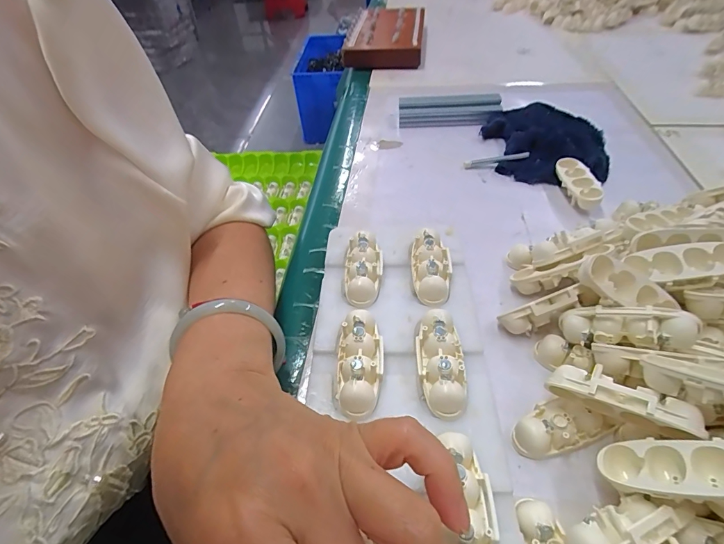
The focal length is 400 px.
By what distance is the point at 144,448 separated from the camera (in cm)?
22.4

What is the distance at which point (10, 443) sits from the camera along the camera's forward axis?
18.8cm

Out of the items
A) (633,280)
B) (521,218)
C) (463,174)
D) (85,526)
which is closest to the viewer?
(85,526)

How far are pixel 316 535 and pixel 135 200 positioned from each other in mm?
202

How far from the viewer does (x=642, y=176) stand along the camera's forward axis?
14.93 inches

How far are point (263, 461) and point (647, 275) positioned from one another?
234mm

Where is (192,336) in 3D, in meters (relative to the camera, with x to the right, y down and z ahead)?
(-0.084, 0.032, 0.198)

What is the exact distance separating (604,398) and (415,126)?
365mm

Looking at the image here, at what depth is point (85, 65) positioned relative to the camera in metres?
0.200

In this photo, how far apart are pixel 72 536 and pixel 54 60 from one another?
226mm

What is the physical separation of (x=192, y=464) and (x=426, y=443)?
0.259 feet

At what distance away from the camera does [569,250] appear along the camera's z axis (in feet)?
0.873

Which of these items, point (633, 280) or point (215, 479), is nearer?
point (215, 479)

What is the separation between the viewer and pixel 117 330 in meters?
0.237

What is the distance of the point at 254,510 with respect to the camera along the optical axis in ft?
0.365

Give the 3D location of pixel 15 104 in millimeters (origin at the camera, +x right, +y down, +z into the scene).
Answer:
(-158, -77, 183)

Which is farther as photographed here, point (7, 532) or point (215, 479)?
point (7, 532)

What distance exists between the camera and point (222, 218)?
296 millimetres

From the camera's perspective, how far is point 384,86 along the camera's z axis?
1.834ft

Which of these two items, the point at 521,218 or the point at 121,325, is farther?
the point at 521,218

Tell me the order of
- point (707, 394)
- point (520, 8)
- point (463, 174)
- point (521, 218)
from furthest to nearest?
point (520, 8)
point (463, 174)
point (521, 218)
point (707, 394)

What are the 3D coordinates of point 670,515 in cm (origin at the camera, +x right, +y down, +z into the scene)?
(12.5, 9.9, 16.3)

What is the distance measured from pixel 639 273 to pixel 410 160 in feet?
0.802
